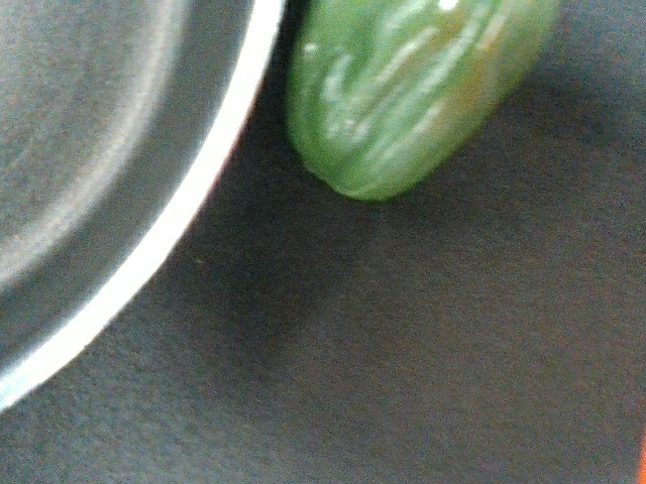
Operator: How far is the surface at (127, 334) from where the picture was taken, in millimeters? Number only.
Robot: 150
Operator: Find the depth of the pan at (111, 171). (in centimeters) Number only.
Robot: 14.5
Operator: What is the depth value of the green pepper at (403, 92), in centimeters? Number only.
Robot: 11.1
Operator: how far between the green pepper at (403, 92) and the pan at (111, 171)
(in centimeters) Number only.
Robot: 7.3
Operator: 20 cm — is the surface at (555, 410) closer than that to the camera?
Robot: Yes.
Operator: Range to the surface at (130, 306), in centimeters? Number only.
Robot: 15.0
